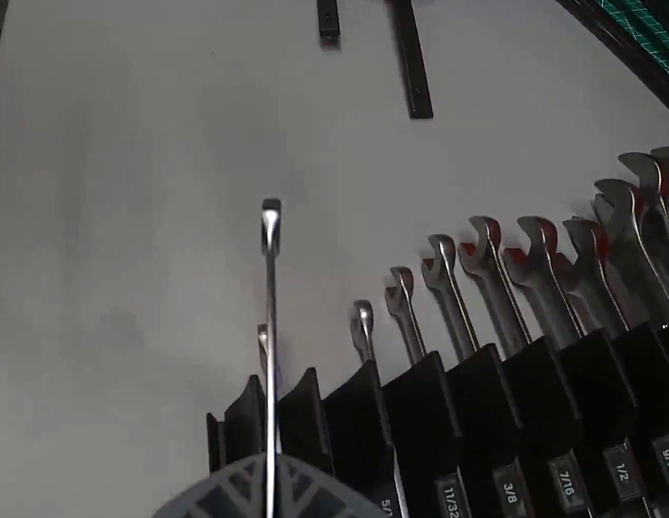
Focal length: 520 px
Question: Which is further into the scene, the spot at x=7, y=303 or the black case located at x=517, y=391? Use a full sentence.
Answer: As for the spot at x=7, y=303 and the black case located at x=517, y=391, the farther away is the spot at x=7, y=303.

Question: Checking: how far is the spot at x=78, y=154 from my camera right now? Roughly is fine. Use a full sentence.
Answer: The depth of the spot at x=78, y=154 is 11 in.

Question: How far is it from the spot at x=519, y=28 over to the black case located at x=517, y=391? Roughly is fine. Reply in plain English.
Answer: Straight-line distance, the spot at x=519, y=28 to the black case located at x=517, y=391: 11 in.

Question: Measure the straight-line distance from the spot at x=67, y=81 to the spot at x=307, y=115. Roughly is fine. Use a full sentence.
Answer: Taking depth into account, the spot at x=67, y=81 and the spot at x=307, y=115 are 6 in apart.

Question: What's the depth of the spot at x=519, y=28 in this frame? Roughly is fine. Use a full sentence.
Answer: The spot at x=519, y=28 sits 14 in from the camera.

